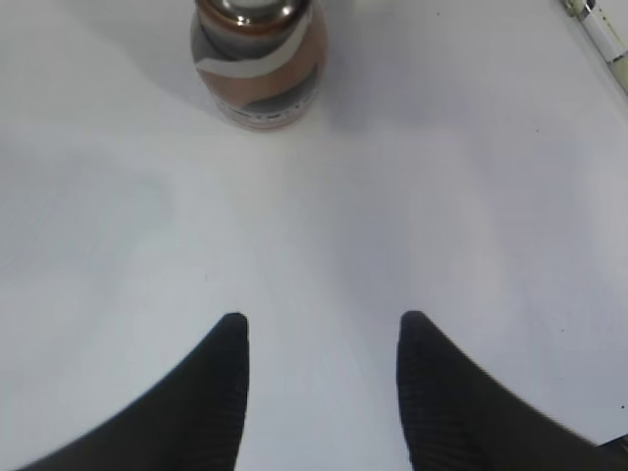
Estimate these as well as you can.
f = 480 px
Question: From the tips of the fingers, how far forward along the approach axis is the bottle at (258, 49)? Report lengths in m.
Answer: 0.076 m.

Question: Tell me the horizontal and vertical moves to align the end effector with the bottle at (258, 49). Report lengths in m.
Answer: 0.022 m left; 0.067 m up.

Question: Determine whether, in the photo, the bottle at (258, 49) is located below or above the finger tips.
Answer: Above.

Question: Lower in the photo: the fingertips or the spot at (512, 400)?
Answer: The spot at (512, 400).

